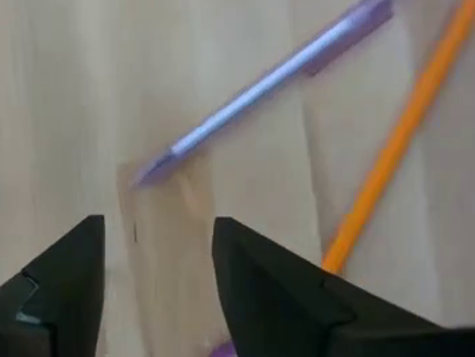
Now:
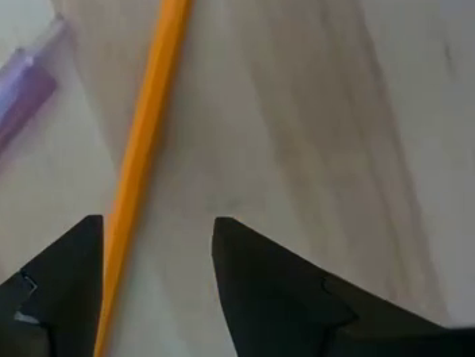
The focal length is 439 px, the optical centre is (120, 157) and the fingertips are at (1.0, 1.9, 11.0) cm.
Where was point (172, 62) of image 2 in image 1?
out of view
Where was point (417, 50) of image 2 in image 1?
out of view
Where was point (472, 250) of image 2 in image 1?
out of view
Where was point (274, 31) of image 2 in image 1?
out of view
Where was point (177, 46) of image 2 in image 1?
out of view
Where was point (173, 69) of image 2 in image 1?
[474, 21]
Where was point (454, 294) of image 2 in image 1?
out of view
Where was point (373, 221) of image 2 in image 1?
out of view
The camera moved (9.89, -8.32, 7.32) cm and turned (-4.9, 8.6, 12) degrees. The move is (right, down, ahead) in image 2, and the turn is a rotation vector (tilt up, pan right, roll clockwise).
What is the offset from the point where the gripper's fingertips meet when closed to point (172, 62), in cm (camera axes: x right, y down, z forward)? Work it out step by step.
Same point in image 1: out of view, so can't triangulate
Estimated depth ≈ 13.8 cm
Right of the camera = (x − centre x) × depth / focal length = (172 − 120) × 13.8 / 439 = 1.6 cm
Down from the camera = (y − centre y) × depth / focal length = (62 − 157) × 13.8 / 439 = -3.0 cm
From the fingertips = (right, down, depth) − fingertips = (1.6, -3.0, 13.8) − (1.0, 1.9, 11.0) = (0.6, -4.9, 2.8) cm
Between the fingers? no
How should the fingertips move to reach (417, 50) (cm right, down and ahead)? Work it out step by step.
Same point in image 1: out of view, so can't triangulate
Estimated depth ≈ 14.8 cm
Right of the camera ≈ 10.2 cm
Down from the camera ≈ -3.7 cm
From the fingertips = (right, down, depth) − fingertips = (10.2, -3.7, 14.8) − (1.0, 1.9, 11.0) = (9.2, -5.6, 3.8) cm
Between the fingers? no
